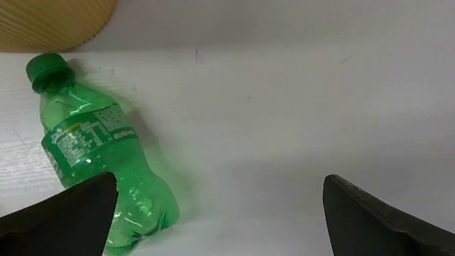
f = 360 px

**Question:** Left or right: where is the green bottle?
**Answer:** left

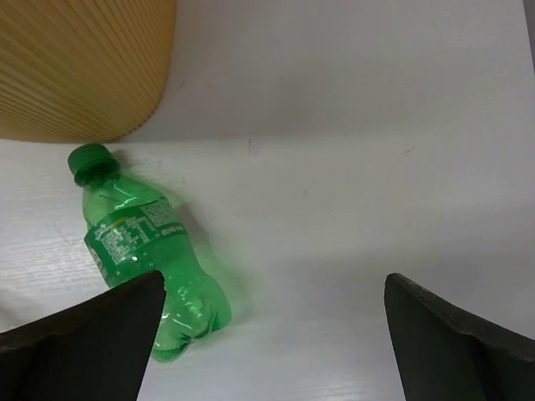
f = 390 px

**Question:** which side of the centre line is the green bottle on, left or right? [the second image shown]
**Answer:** left

